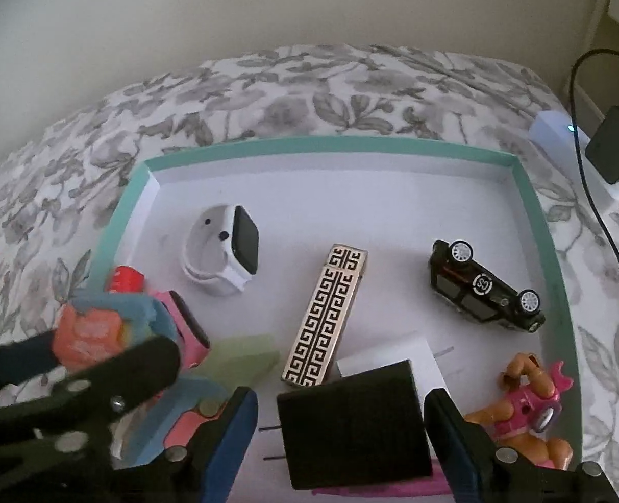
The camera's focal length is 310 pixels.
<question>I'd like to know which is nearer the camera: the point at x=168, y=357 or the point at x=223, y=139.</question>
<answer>the point at x=168, y=357</answer>
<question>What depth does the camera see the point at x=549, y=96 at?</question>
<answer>29.9 centimeters</answer>
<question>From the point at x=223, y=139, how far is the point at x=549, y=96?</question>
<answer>41.5 centimeters</answer>
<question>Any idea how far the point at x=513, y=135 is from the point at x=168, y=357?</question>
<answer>32.6 centimeters</answer>
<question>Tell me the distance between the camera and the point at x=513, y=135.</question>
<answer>24.6 centimeters</answer>
